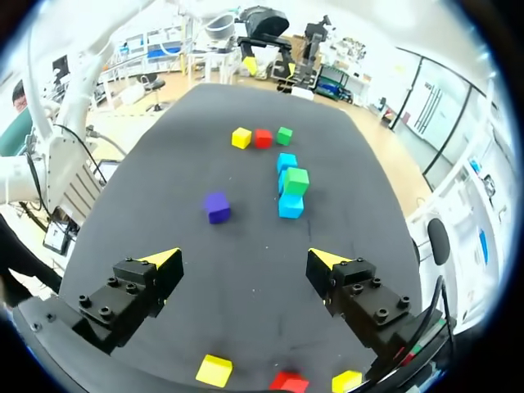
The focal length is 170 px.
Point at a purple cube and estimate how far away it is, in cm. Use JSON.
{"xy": [217, 205], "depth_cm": 23.1}
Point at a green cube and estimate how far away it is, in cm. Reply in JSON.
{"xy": [297, 179], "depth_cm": 24.0}
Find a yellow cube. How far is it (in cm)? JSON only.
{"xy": [241, 138], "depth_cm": 34.4}
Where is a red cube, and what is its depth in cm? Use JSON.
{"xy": [263, 135], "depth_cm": 35.4}
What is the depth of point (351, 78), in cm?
312.8
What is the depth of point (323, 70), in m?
3.009
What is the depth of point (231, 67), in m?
2.449
